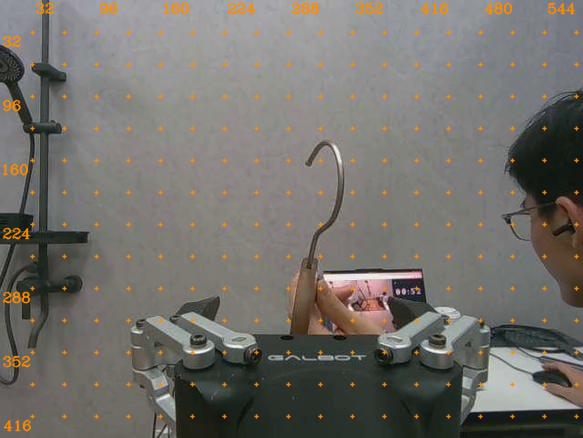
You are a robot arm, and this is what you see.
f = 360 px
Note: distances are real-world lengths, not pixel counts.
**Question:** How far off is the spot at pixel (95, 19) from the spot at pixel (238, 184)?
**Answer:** about 2.5 feet

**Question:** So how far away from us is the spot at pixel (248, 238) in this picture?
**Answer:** about 4.1 feet

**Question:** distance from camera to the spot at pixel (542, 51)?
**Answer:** about 4.2 feet

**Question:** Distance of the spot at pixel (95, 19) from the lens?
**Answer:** about 4.1 feet

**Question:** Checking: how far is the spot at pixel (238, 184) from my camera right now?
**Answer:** about 4.1 feet

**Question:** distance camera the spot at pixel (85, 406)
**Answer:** about 4.0 feet

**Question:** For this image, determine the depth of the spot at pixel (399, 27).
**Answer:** about 4.2 feet

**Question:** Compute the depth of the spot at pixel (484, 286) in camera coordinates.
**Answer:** about 4.2 feet

